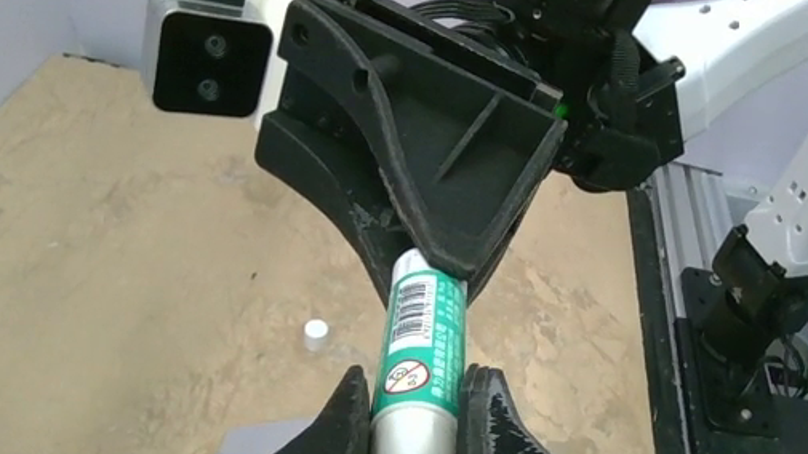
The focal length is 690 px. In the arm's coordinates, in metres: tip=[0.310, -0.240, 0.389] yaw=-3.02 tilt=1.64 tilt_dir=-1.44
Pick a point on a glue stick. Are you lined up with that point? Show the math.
Glue stick: pixel (399, 445)
Going straight down, the gripper lands: below the picture
Offset right in the picture ~ -0.007 m
Offset up in the picture ~ -0.035 m, after correcting for the viewing angle (in raw pixels, the point is above the landing spot)
Picture right, in the arm's axes = (cos(yaw), sin(yaw)) = (cos(-3.02), sin(-3.02)) = (-0.993, -0.121)
Picture up, in the arm's axes = (-sin(yaw), cos(yaw)) = (0.121, -0.993)
Move = offset right * picture right + offset up * picture up = -0.007 * (-0.993, -0.121) + (-0.035) * (0.121, -0.993) = (0.003, 0.036) m
New position = tip + move = (0.310, -0.240) + (0.003, 0.036) = (0.313, -0.204) m
Distance to move = sqrt(0.003**2 + 0.036**2) = 0.036 m
Lined up (within 0.02 m)? 0.036 >= 0.02, so no
